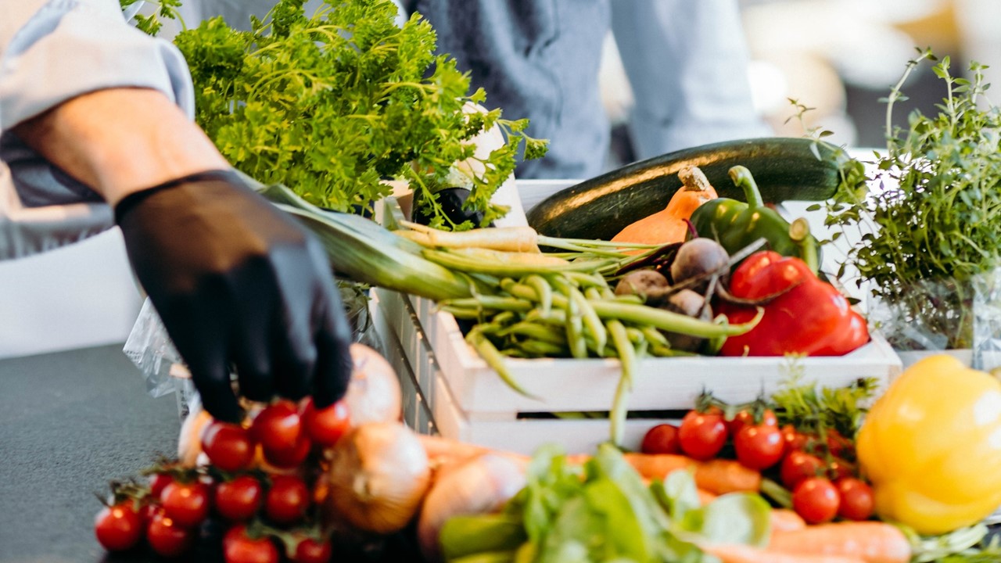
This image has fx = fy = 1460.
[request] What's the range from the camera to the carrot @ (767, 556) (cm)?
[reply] Somewhere near 80.8 cm.
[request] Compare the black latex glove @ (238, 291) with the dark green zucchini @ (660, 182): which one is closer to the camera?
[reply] Going with the black latex glove.
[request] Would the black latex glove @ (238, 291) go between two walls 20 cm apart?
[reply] Yes
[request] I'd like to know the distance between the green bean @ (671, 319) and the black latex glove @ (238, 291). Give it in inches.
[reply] I'd say 11.3 in.
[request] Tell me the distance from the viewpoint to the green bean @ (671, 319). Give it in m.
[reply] 0.949 m or so.
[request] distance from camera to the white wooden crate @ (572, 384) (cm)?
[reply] The depth is 92.8 cm.
